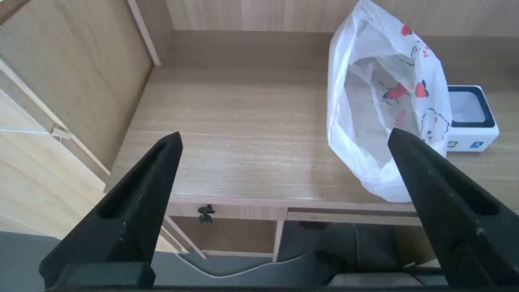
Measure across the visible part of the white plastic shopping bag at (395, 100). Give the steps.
Actual size: about 18.9 cm
Edge pixels: (327, 99), (450, 102)
Size in the image = sqrt((450 - 327)^2 + (102 - 99)^2) = 123 px
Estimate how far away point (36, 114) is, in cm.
36.7
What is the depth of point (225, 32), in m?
0.707
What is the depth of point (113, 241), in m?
0.071
